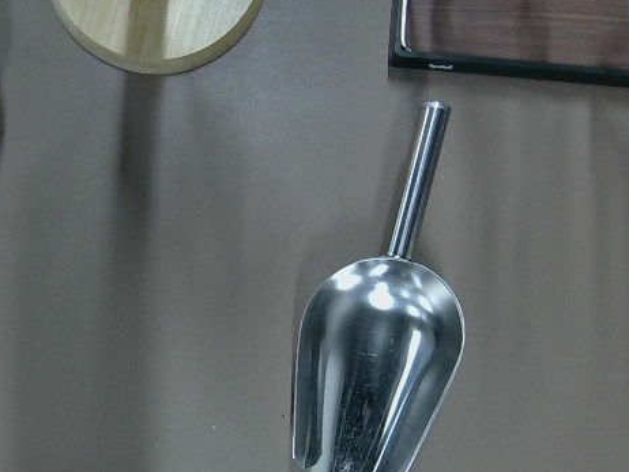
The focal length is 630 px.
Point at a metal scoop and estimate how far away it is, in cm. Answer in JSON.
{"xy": [379, 376], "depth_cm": 38.4}
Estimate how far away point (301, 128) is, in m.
0.423
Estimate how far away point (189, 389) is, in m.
0.411
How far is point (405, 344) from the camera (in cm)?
37.9
